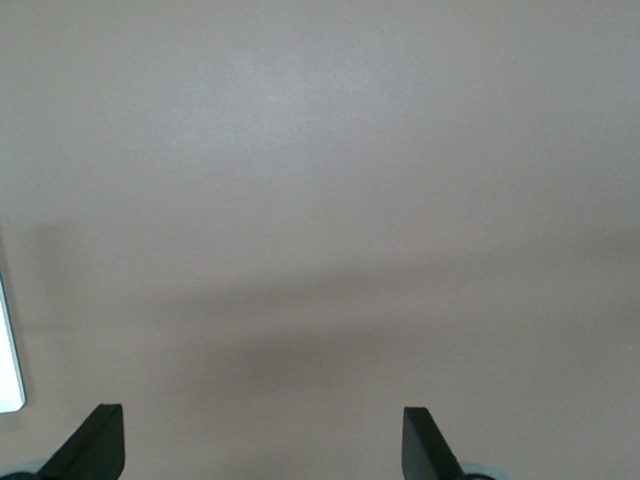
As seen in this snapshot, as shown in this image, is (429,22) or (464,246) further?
(464,246)

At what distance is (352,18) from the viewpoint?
0.522 metres

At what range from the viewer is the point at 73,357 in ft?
1.840

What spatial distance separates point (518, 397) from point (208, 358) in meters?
0.388

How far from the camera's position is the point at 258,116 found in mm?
531

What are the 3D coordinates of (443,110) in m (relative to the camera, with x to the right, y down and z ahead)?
(0.140, -0.147, 0.543)

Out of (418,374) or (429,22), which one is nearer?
(429,22)

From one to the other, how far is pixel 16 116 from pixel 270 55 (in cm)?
29.7

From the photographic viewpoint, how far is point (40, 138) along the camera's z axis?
520mm

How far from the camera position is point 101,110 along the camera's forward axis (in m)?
0.520

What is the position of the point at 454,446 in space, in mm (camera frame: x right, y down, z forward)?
(170, 261, 607)

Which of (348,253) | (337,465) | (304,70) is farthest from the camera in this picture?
(337,465)

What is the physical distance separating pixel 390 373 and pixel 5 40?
58.7 centimetres

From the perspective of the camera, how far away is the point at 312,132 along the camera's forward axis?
0.538 metres

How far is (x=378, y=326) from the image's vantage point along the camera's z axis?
577 millimetres

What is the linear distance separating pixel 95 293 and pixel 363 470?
400 mm

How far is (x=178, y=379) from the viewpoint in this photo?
0.573 meters

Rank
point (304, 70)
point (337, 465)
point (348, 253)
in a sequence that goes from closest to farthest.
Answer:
point (304, 70), point (348, 253), point (337, 465)

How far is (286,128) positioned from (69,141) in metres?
0.249

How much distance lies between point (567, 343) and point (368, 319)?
0.248 meters

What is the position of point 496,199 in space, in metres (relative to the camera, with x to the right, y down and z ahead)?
(0.205, -0.047, 0.562)

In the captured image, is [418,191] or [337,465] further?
[337,465]

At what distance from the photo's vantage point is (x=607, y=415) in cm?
61.2
